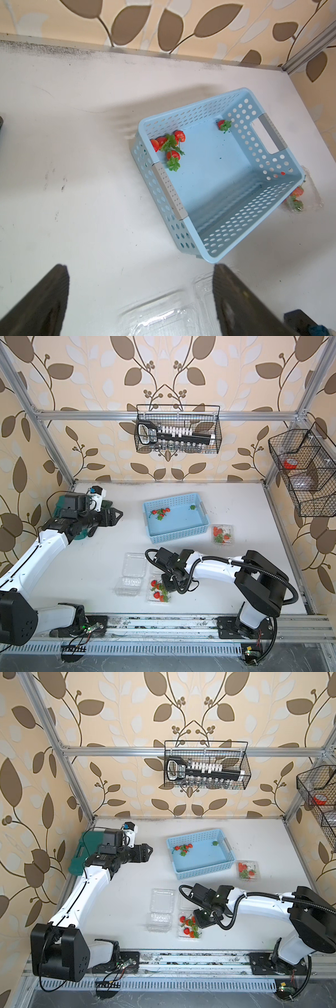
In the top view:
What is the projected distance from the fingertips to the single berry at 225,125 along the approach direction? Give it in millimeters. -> 365
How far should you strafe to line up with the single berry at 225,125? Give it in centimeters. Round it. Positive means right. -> +19
